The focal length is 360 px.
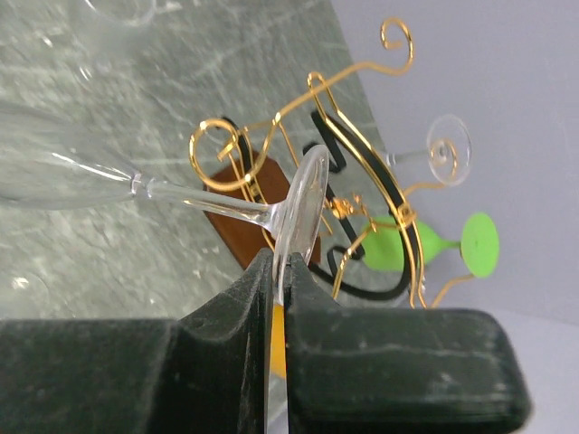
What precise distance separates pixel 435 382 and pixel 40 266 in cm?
48.1

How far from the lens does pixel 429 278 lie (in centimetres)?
75.6

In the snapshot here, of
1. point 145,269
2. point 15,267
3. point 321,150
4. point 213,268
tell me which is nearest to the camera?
point 321,150

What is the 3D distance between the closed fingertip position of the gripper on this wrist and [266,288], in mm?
48

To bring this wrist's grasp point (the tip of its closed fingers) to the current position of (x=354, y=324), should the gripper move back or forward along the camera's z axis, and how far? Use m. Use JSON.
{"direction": "back", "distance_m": 0.115}

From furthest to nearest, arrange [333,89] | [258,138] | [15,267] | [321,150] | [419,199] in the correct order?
[419,199]
[333,89]
[258,138]
[15,267]
[321,150]

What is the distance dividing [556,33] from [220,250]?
501 mm

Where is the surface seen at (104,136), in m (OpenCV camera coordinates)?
(-0.238, -0.097, 0.438)

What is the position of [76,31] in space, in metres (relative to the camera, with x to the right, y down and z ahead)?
(-0.264, -0.220, 0.423)

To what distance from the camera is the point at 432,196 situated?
664mm

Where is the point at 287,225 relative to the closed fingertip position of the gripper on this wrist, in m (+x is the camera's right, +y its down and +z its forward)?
(-0.001, -0.012, -0.002)

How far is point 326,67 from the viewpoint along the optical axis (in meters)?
0.620

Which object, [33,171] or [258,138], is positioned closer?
[33,171]

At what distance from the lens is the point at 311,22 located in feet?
1.988

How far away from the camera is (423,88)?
0.576m

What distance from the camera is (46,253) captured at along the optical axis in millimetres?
404

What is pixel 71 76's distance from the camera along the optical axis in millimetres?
420

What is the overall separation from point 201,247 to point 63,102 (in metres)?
0.243

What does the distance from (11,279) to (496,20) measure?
2.162 feet

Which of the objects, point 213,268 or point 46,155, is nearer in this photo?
point 46,155

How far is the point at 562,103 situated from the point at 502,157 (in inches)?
4.21

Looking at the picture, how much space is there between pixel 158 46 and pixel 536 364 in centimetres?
68.9

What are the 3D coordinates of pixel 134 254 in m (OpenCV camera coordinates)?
(-0.207, 0.051, 0.454)

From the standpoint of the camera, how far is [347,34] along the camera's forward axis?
0.636m

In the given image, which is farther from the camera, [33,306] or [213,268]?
[213,268]

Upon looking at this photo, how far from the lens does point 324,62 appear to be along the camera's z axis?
619 mm

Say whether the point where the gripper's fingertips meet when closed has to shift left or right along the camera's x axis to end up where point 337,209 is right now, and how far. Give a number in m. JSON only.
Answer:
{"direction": "right", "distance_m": 0.046}
